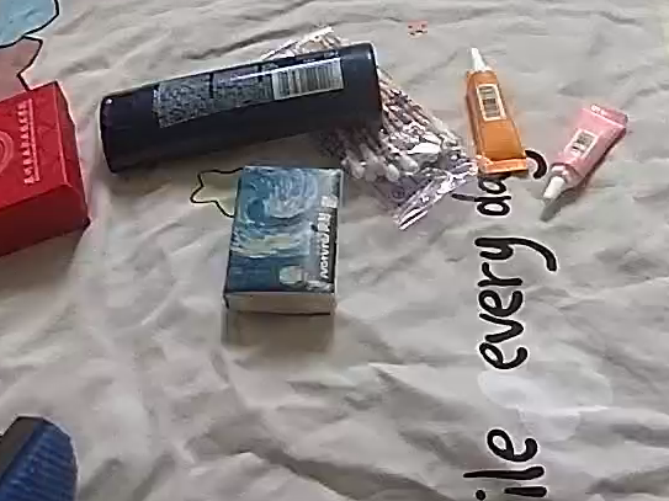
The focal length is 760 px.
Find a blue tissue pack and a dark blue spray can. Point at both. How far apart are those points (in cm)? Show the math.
Blue tissue pack: pixel (285, 239), depth ≈ 30.8 cm
Dark blue spray can: pixel (242, 110), depth ≈ 33.8 cm
Gap across the image ≈ 6.3 cm
Depth gap = 33.8 − 30.8 = 3.0 cm
Total distance = √(gap across the image² + depth gap²) = √(6.3² + 3.0²) = 7.0 cm
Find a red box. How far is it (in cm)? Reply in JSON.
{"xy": [10, 177], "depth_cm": 30.9}
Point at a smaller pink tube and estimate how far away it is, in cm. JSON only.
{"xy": [583, 159], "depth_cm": 35.6}
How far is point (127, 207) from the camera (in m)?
0.340
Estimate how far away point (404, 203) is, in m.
0.345
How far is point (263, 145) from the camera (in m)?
0.361
